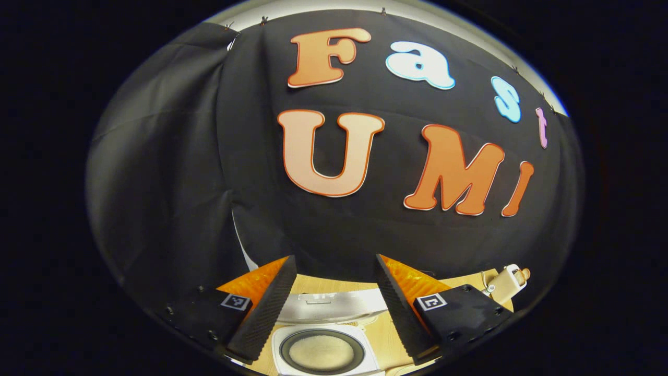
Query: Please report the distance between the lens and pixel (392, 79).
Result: 370 mm
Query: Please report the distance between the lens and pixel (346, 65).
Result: 378 mm
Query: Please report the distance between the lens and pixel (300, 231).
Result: 675 mm
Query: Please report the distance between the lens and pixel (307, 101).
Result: 454 mm
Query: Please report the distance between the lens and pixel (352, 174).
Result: 511 mm
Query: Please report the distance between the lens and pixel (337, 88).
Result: 416 mm
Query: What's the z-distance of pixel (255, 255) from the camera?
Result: 790 mm
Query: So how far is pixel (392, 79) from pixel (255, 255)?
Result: 1084 mm
